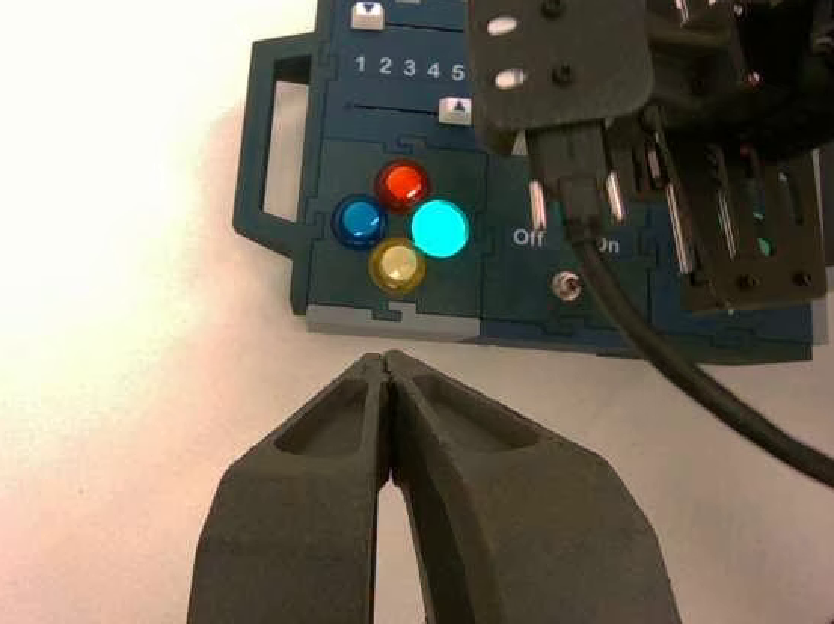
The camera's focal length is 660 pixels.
> how far away is the green button from the camera in this shot
0.379 meters.
> To grasp the green button, what opening width is needed?
0.035 meters.
